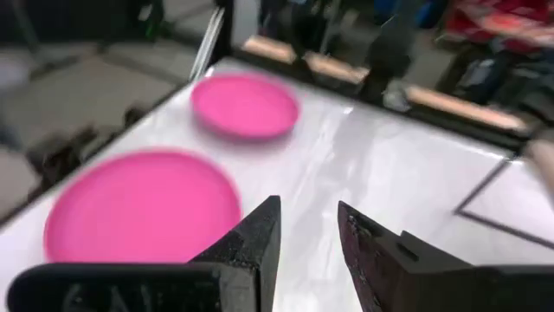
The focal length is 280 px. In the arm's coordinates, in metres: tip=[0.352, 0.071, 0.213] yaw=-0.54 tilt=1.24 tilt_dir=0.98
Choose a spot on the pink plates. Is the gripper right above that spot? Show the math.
Pink plates: at (143, 204)
Going straight down, the gripper lands: below the picture
Error right in the picture ≈ -0.147 m
Error up in the picture ≈ 0.150 m
Picture right, in the arm's axes = (cos(yaw), sin(yaw)) = (cos(-0.54), sin(-0.54)) = (0.858, -0.514)
Picture up, in the arm's axes = (-sin(yaw), cos(yaw)) = (0.514, 0.858)
Move = error right × picture right + error up × picture up = -0.147 × (0.858, -0.514) + 0.150 × (0.514, 0.858) = (-0.049, 0.204) m
Target = tip + move = (0.352, 0.071) + (-0.049, 0.204) = (0.303, 0.275) m
Length of the move = √((-0.049)² + 0.204²) = 0.210 m
Lined up (within 0.02 m)? 0.210 ≥ 0.02, so no
